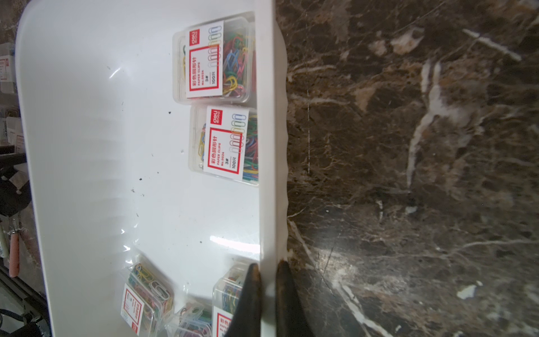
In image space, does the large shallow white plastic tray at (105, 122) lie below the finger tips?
No
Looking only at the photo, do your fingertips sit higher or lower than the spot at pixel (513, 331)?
Higher
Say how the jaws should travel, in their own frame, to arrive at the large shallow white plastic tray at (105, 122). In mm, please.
172 mm to the left, 39 mm up and 132 mm forward
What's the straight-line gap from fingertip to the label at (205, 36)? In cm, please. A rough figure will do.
15 cm
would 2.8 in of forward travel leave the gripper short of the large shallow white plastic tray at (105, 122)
Yes
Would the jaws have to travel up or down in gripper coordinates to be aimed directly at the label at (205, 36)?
Up
